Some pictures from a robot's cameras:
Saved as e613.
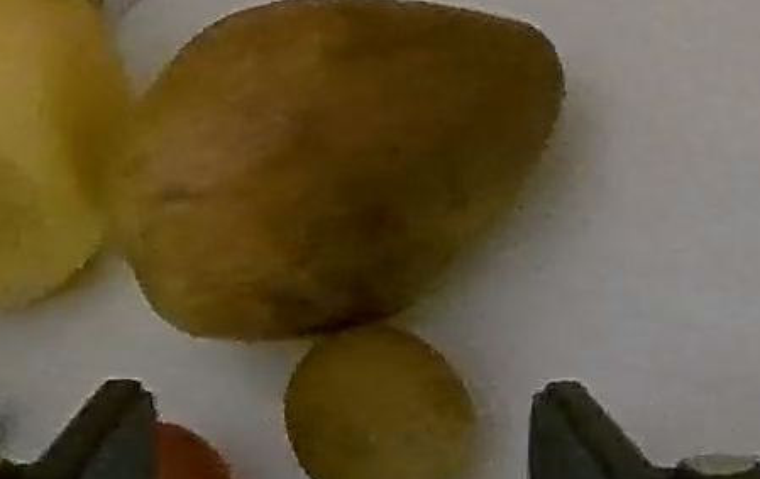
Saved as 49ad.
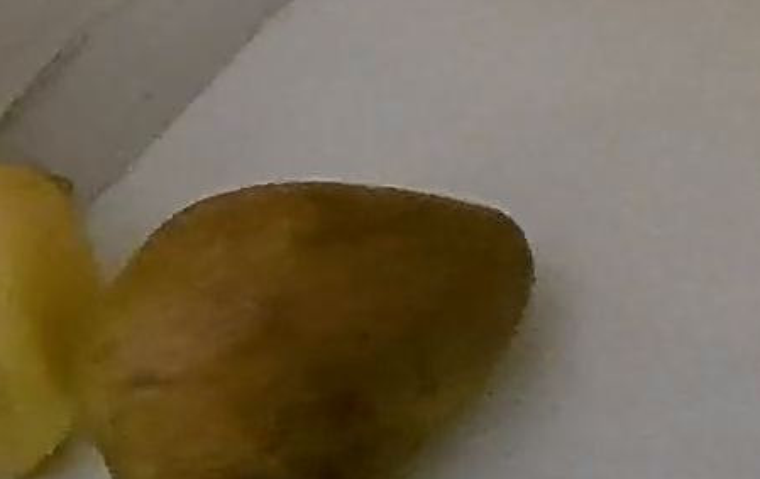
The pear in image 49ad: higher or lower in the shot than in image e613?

Lower

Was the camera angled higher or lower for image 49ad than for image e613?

Higher

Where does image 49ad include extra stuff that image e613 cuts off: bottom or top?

Top

